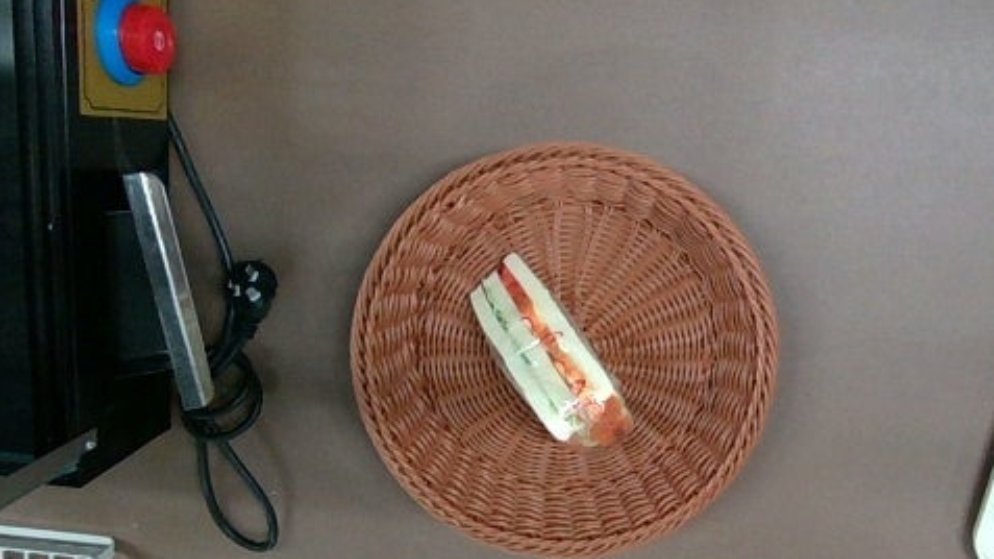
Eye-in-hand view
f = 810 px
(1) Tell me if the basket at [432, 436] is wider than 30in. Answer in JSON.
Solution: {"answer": false}
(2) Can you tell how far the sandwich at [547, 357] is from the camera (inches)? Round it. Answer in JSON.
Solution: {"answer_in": 20}
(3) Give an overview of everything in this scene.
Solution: A round woven basket holding a wrapped sandwich sits on a grey-brown surface. On the left is a black device with a metal handle, a red knob with a blue ring on a gold-coloured panel, and a black power cable. Small parts of other pale objects show at the bottom left and right edges.
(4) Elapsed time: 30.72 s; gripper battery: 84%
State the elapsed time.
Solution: The elapsed time is 30.72 s.
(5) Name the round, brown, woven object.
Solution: It is a wicker basket.
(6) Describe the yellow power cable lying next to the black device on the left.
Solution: The power cable beside the black device is black, not yellow, and it is loosely looped with its plug showing.
